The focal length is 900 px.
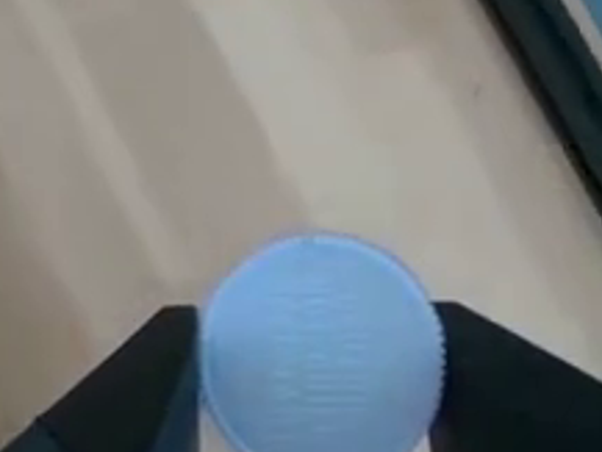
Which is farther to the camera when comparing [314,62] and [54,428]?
[314,62]

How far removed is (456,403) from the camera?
0.311 ft

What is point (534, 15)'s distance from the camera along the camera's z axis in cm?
34.3

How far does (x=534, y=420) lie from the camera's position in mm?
79

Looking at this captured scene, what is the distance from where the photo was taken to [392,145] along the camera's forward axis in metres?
0.345

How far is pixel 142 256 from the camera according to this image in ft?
1.080

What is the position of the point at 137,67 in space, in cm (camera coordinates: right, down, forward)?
(-6.2, -6.0, 33.4)

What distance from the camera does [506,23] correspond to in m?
0.345

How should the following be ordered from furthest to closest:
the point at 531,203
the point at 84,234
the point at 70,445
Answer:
the point at 531,203, the point at 84,234, the point at 70,445

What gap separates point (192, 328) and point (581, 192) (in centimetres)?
28.3

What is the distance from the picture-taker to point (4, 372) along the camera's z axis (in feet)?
1.047

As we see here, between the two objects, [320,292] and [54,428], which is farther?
[320,292]

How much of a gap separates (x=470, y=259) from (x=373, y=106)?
0.224ft

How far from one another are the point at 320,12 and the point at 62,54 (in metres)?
0.100

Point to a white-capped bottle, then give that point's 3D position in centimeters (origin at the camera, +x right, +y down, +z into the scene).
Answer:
[323,359], at (0.2, 1.4, 9.6)

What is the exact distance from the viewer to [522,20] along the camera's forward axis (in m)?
0.343

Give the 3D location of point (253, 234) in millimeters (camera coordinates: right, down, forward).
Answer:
(-18, 3, 336)

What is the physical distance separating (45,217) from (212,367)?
0.807 ft
